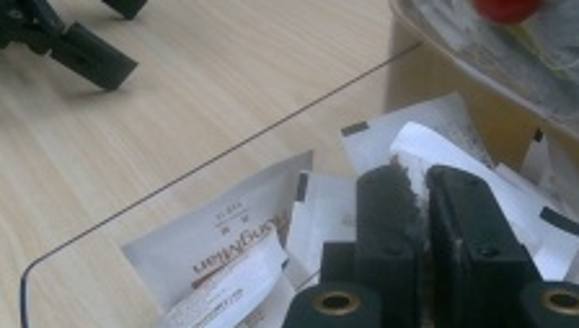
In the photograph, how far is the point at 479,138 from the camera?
0.647 feet

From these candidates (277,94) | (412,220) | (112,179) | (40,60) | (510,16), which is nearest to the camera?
(412,220)

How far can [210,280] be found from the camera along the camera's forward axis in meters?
0.19

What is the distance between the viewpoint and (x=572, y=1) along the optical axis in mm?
119

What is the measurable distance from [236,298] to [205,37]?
261 mm

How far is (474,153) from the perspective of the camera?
0.19 m

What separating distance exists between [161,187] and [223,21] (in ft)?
0.57

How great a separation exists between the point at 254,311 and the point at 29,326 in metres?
0.10

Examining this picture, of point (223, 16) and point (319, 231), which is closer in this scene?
point (319, 231)

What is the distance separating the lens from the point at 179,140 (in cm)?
30.6

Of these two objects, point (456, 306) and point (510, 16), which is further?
point (510, 16)

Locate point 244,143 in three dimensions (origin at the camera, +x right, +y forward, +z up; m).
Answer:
(-0.022, 0.297, 0.011)

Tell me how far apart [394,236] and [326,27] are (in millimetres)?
339

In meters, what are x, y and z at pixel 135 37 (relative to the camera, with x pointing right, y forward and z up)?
(-0.101, 0.392, 0.085)

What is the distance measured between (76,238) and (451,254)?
0.686 ft

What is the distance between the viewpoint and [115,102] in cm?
33.3

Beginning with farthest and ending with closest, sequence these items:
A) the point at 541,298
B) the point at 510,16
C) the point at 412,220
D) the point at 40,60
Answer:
the point at 40,60 > the point at 510,16 > the point at 412,220 > the point at 541,298

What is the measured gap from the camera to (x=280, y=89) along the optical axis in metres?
0.34

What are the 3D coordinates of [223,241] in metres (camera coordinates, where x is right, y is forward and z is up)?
(-0.021, 0.192, -0.026)

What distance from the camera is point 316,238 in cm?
18.3

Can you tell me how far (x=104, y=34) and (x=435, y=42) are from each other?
11.27 inches

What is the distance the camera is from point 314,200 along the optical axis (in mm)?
188

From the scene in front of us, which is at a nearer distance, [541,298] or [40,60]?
[541,298]
